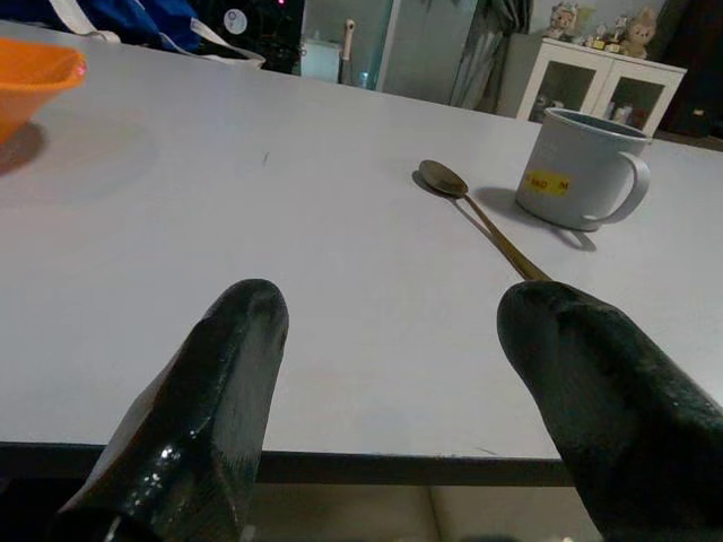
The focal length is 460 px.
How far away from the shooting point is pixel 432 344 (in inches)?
7.91

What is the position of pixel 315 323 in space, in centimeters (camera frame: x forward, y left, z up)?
(19.8, 2.0, -2.5)

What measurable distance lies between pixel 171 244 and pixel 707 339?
0.29 meters

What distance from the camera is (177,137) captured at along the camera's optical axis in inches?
14.52

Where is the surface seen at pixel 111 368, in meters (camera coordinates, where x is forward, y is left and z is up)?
(0.154, 0.085, -0.035)

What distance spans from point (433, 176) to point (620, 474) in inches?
13.48

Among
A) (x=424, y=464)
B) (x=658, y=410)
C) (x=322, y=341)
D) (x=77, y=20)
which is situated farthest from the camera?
(x=77, y=20)

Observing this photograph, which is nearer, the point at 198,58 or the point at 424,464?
the point at 424,464

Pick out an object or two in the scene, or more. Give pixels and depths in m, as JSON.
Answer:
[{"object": "spoon", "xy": [444, 178], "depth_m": 0.393}]

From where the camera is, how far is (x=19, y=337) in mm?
158

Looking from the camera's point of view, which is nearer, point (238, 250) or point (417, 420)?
point (417, 420)

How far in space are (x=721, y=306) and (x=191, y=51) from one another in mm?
869

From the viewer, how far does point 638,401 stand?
0.06 metres

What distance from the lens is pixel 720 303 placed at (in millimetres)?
295

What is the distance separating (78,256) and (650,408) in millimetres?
221

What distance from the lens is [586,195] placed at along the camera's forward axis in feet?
1.14

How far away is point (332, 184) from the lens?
1.142ft

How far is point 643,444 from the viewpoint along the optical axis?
6.1cm
